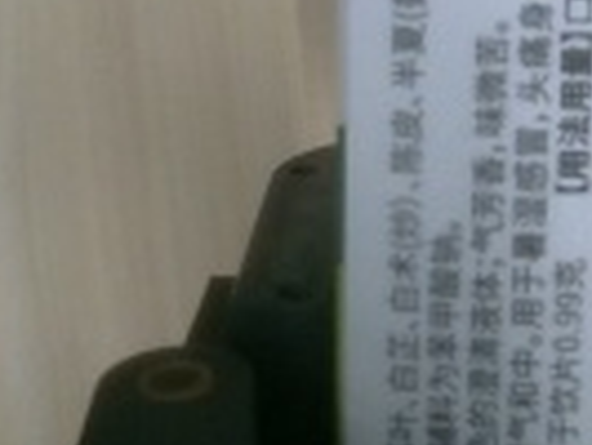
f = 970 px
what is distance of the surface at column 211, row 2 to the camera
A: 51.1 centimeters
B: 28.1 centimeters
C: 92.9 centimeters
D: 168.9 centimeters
B
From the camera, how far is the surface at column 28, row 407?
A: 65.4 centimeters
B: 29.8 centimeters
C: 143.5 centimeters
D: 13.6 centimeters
B
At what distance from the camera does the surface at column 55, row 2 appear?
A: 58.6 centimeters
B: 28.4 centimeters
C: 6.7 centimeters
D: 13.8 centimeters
B
